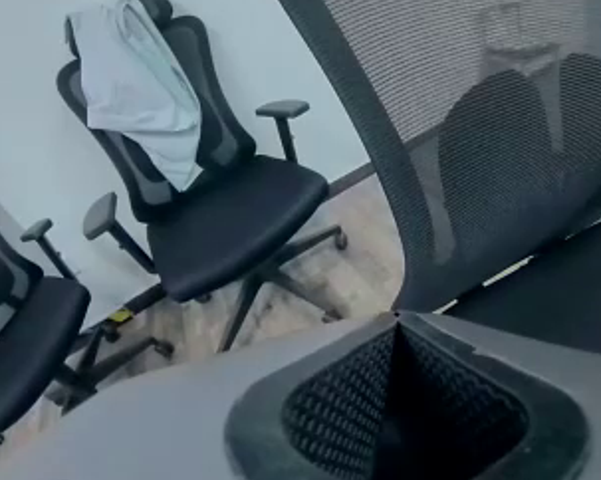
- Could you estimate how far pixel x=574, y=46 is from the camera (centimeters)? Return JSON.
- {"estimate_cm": 19.4}
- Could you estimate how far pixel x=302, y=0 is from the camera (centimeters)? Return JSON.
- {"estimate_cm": 20.3}
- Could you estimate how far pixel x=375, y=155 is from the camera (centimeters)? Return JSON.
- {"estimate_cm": 25.0}
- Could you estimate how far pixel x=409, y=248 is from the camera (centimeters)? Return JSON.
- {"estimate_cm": 28.3}
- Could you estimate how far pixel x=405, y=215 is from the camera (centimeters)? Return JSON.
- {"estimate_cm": 27.0}
